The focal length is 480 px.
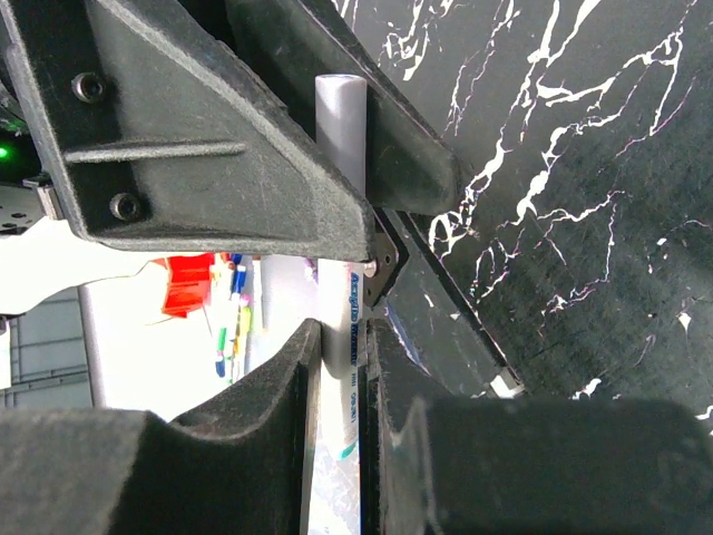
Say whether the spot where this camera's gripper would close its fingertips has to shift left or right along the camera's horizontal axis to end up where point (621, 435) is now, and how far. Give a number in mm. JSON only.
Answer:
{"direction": "right", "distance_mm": 22}

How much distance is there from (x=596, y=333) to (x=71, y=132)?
230mm

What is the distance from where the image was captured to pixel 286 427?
0.245 ft

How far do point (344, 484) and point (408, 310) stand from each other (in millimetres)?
226

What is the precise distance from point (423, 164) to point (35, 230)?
13.98 inches

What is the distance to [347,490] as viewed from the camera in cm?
48.4

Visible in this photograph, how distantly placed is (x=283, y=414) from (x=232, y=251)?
0.170 ft

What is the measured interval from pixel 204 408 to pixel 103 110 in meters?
0.086

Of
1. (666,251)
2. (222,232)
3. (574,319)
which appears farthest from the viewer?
(574,319)

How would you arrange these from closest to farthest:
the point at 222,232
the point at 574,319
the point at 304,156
the point at 304,156 → the point at 222,232 → the point at 574,319

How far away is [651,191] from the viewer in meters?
0.206

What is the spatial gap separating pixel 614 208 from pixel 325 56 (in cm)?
16.3

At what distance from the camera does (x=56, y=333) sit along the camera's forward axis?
88.56 inches

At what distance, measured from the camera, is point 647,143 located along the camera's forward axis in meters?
0.206

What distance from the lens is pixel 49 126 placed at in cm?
11.7

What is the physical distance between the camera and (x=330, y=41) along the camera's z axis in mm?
124

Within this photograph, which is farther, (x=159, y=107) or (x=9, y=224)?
(x=9, y=224)

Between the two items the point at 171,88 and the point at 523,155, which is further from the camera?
the point at 523,155

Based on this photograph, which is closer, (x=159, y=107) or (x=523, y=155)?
(x=159, y=107)

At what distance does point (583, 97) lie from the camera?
9.05 inches

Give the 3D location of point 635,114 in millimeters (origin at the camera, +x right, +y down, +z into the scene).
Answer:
(123, -67, 209)

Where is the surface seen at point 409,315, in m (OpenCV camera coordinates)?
(0.041, 0.037, 0.369)

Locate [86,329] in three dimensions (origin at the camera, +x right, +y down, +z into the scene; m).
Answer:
(-1.253, 0.288, 2.256)

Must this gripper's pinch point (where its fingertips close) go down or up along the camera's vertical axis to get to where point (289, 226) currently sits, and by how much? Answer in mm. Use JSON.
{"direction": "up", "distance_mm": 28}

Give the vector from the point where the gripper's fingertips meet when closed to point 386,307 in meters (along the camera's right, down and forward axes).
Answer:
(0.029, 0.014, 0.244)

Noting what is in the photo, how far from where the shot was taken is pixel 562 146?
242mm

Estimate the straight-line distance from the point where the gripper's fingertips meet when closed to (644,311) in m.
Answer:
0.149
